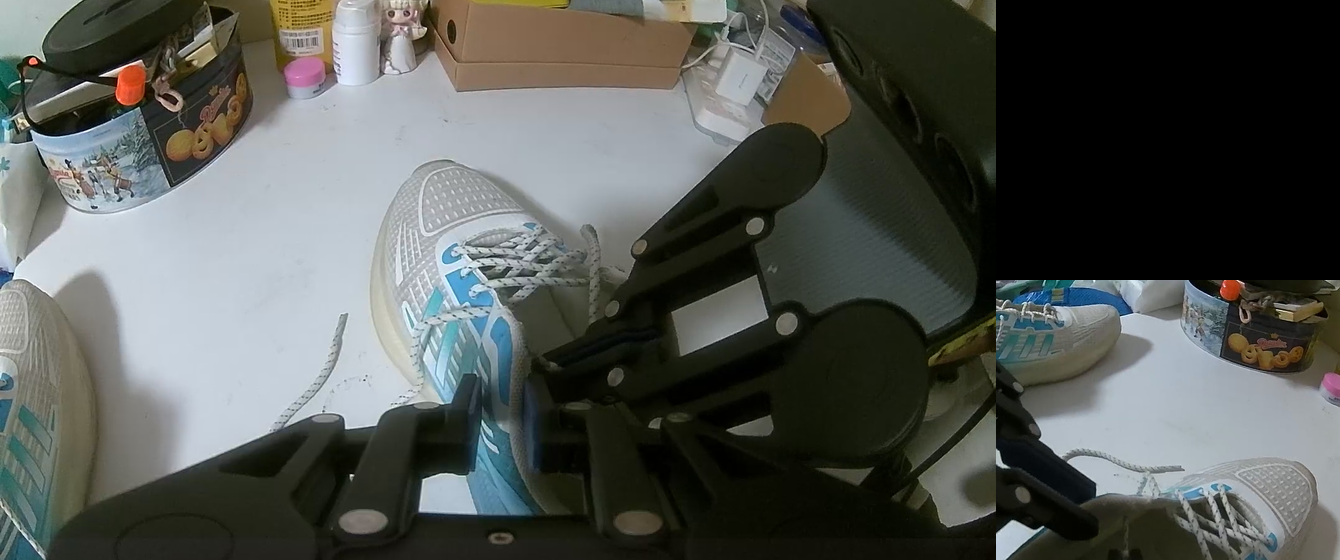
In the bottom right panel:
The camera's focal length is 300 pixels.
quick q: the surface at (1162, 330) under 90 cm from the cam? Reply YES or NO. YES
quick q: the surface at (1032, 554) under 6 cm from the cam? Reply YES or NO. NO
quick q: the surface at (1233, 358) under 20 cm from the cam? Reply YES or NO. NO
